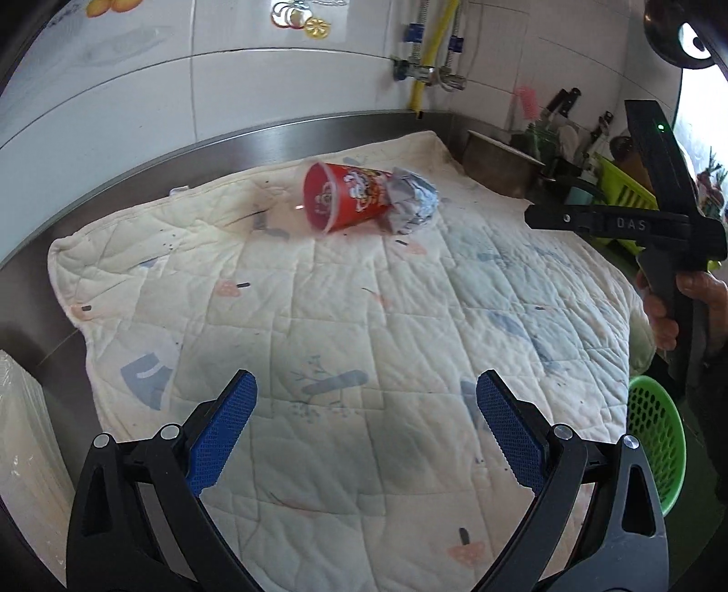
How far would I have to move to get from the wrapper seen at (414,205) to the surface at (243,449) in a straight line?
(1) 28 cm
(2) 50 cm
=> (1)
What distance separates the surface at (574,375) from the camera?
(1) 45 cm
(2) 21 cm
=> (2)
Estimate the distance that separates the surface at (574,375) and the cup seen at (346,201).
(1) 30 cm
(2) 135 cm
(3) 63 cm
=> (1)
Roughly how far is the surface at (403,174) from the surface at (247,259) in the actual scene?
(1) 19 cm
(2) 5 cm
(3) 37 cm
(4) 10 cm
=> (1)
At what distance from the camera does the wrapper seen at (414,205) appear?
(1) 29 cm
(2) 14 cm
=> (1)
